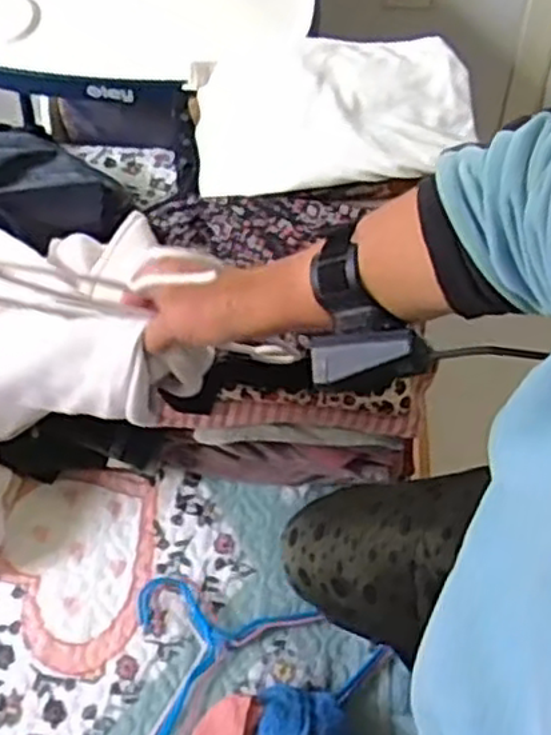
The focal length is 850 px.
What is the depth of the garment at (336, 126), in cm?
99.3
